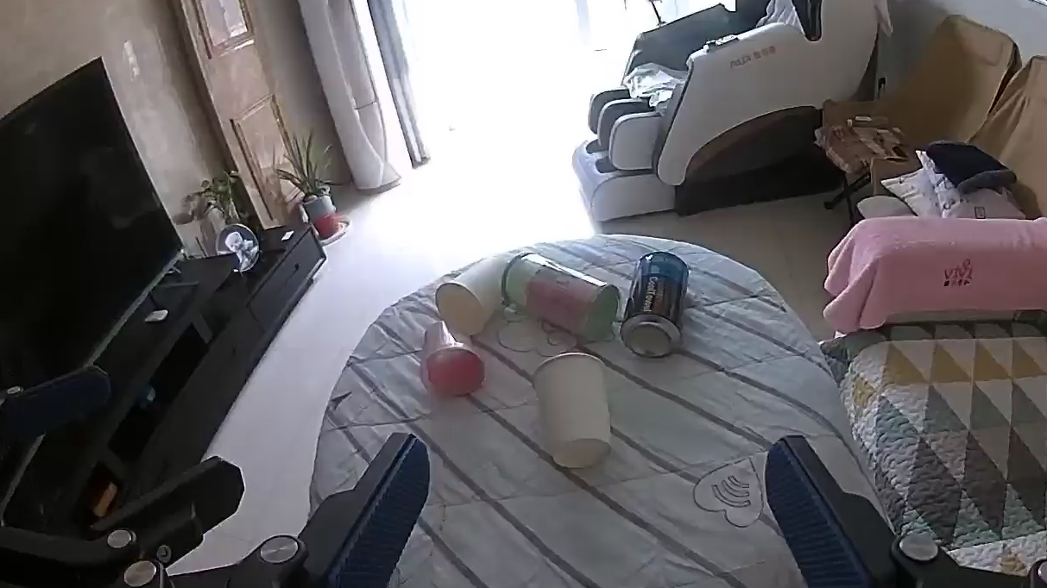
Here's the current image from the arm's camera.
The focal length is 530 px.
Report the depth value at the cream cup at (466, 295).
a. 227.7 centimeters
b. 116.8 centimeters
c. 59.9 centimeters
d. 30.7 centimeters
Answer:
c
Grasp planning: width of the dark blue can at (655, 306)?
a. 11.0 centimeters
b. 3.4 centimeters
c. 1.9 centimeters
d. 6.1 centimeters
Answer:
d
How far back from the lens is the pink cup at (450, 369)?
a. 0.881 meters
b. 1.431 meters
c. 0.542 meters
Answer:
c
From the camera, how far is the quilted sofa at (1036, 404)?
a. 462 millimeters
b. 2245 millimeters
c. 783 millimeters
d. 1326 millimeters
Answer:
c
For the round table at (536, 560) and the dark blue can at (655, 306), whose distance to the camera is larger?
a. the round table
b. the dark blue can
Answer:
b
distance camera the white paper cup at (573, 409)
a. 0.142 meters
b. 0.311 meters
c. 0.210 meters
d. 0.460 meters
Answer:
d
